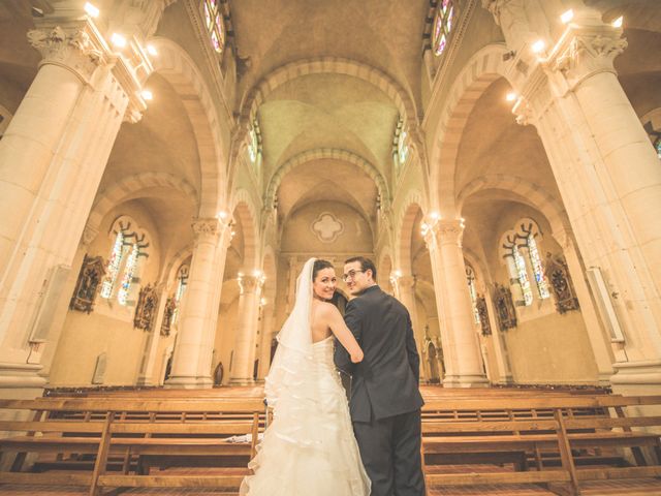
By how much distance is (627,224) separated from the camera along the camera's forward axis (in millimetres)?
3590

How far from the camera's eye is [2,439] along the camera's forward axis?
8.72ft

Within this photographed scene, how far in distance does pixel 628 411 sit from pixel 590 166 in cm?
274

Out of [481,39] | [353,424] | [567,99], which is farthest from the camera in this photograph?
[481,39]

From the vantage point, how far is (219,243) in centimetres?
919

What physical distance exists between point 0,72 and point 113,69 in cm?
564

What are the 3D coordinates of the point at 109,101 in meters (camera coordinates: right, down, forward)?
(-2.92, -1.94, 4.34)

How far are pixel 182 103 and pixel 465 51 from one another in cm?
725

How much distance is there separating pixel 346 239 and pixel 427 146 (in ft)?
37.2

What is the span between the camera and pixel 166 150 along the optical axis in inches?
394

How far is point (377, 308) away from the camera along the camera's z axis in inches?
68.5

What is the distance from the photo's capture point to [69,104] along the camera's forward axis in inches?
150

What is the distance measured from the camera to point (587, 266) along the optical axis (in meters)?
3.93

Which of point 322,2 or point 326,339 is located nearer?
point 326,339

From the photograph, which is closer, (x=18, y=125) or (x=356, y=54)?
(x=18, y=125)

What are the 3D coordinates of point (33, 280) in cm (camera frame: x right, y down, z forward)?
(-302, 33, 333)

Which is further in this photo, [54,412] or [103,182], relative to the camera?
[103,182]

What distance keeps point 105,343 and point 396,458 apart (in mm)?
14472

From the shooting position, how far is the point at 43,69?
3.78m

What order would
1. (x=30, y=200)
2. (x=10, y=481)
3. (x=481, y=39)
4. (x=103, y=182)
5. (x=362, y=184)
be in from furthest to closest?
(x=362, y=184), (x=103, y=182), (x=481, y=39), (x=30, y=200), (x=10, y=481)

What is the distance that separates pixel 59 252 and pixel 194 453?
262 cm

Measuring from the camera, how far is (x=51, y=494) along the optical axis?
2436 millimetres

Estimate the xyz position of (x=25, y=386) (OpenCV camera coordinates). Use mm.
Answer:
(-2915, 1327, 3127)
